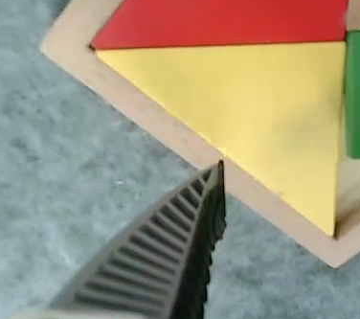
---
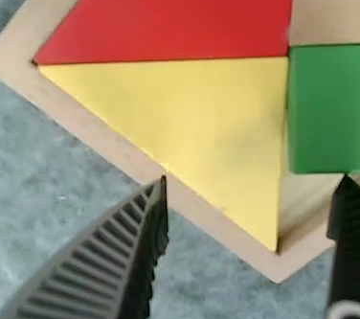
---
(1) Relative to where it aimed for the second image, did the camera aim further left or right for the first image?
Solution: left
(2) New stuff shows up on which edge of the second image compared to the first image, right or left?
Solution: right
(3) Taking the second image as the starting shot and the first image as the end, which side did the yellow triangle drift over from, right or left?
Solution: left
